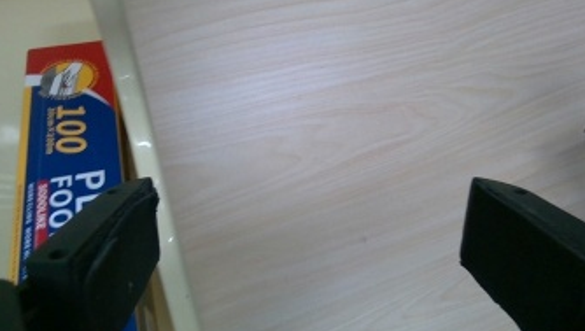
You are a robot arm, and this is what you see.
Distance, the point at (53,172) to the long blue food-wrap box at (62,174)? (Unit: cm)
0.5 centimeters

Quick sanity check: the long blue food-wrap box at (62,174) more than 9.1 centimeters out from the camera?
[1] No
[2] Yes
[2] Yes

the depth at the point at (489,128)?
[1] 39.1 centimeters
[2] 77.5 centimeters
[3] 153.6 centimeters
[1] 39.1 centimeters

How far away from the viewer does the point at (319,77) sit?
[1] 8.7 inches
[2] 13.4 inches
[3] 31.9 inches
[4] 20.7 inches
[2] 13.4 inches

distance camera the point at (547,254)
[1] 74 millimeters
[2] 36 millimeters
[1] 74 millimeters

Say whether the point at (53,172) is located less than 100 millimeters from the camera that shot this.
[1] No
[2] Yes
[1] No

